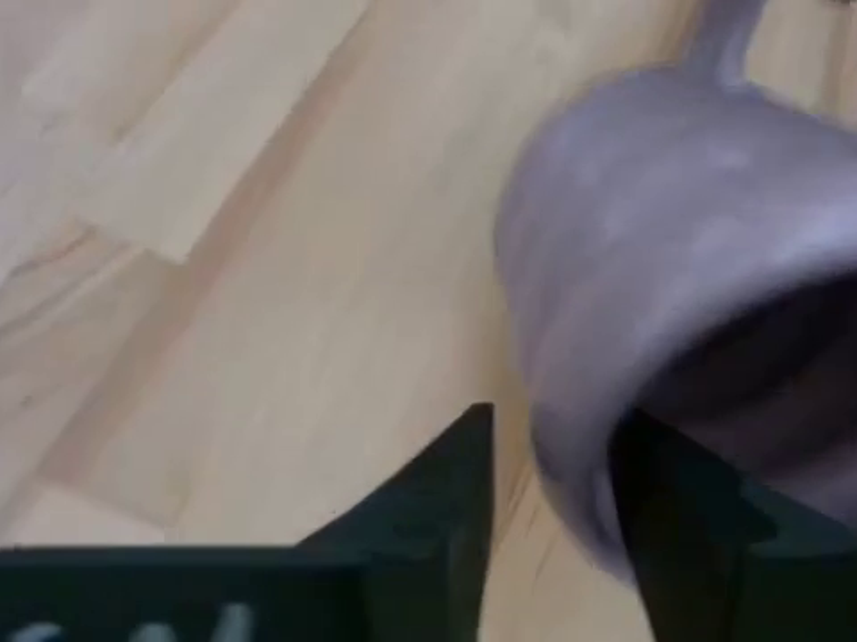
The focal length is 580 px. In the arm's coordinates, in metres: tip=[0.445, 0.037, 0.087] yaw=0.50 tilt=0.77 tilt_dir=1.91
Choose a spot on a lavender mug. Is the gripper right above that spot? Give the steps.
Lavender mug: pixel (727, 295)
Where the gripper would land: (557, 423)
Gap right in the image ≈ 0.013 m
Gap up in the image ≈ 0.008 m
Image right, in the arm's axes = (cos(yaw), sin(yaw)) = (cos(0.50), sin(0.50)) = (0.878, 0.479)
Image up, in the arm's axes = (-sin(yaw), cos(yaw)) = (-0.479, 0.878)
Move = gap right · image right + gap up · image up = 0.013 · (0.878, 0.479) + 0.008 · (-0.479, 0.878) = (0.008, 0.013) m
New position = tip + move = (0.445, 0.037) + (0.008, 0.013) = (0.453, 0.050) m
Distance to move = √(0.008² + 0.013²) = 0.015 m
Lined up (within 0.02 m)? 0.015 < 0.02, so yes
